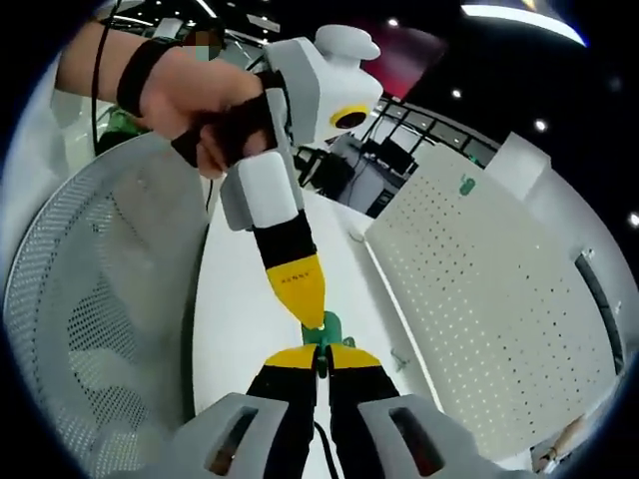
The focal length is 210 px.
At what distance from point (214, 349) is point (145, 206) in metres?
0.27

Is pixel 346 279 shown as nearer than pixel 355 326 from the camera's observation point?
No

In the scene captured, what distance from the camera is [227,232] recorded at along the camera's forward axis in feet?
1.16

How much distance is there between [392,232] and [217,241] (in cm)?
42.8

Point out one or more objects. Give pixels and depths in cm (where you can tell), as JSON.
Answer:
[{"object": "grey mesh chair", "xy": [100, 329]}, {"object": "pegboard", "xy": [499, 299], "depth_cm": 27.2}]

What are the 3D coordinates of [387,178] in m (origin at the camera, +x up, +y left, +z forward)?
(0.835, -0.783, 2.377)

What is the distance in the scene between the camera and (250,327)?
0.25 metres

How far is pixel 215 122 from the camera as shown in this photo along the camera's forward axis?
9.0 centimetres

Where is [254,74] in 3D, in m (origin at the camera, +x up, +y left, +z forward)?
(0.091, 0.036, 0.079)

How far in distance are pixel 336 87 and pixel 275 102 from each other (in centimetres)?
3.6

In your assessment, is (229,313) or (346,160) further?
(346,160)

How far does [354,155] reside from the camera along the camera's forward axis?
2.67 metres

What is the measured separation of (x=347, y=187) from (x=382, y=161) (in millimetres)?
682

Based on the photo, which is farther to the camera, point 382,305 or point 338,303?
point 382,305

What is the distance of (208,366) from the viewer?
0.18m

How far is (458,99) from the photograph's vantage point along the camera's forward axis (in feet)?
8.51

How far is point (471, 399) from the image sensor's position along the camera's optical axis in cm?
24.3

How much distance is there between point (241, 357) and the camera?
215 millimetres
